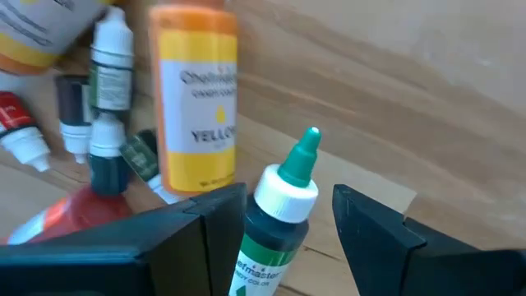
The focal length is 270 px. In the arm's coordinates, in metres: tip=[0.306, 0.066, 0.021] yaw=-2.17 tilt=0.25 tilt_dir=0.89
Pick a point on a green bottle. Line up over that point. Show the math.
Green bottle: at (279, 222)
Where the gripper would land: (296, 189)
Offset right in the picture ≈ -0.006 m
Offset up in the picture ≈ -0.015 m
Picture right, in the arm's axes = (cos(yaw), sin(yaw)) = (cos(-2.17), sin(-2.17)) = (-0.564, -0.826)
Picture up, in the arm's axes = (-sin(yaw), cos(yaw)) = (0.826, -0.564)
Move = offset right * picture right + offset up * picture up = -0.006 * (-0.564, -0.826) + (-0.015) * (0.826, -0.564) = (-0.009, 0.013) m
Target = tip + move = (0.306, 0.066) + (-0.009, 0.013) = (0.297, 0.079) m
Distance to move = sqrt((-0.009)^2 + 0.013^2) = 0.016 m
Lined up already (within 0.02 m)? 0.016 < 0.02, so yes
